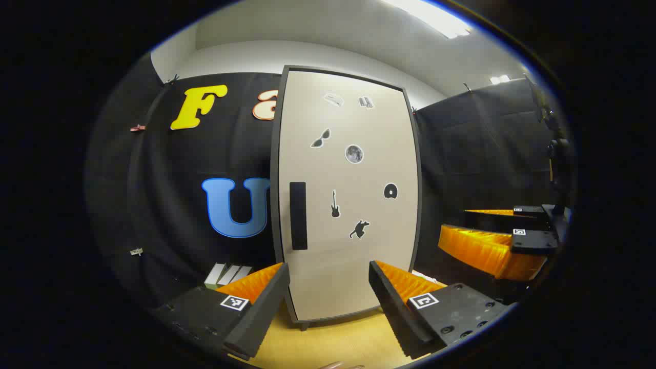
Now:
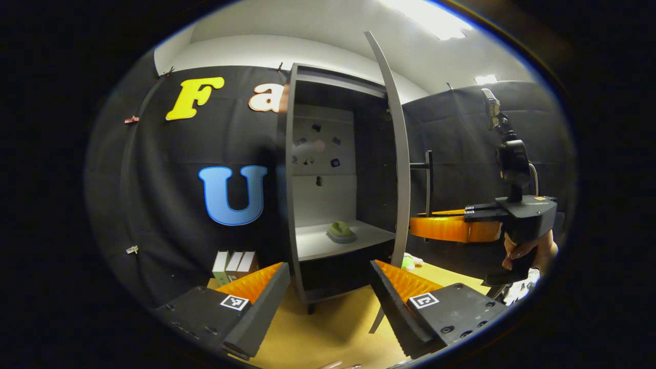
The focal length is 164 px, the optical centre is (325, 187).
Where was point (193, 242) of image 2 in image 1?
[197, 250]
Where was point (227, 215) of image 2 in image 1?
[229, 227]
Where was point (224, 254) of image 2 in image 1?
[221, 266]
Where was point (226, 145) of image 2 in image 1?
[229, 155]
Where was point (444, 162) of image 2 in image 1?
[465, 172]
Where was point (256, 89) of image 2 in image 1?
[260, 96]
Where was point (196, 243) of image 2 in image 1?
[198, 252]
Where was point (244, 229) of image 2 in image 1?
[246, 242]
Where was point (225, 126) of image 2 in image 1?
[228, 136]
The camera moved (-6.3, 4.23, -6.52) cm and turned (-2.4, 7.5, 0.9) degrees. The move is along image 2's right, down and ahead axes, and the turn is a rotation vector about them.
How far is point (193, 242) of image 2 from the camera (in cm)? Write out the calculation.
Match in image 1: (197, 250)
Lens distortion: too large to triangulate
Depth by eye: about 57.2 cm
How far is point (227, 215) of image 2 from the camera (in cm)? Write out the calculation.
Match in image 1: (229, 227)
Lens distortion: too large to triangulate
Depth by eye: about 66.1 cm
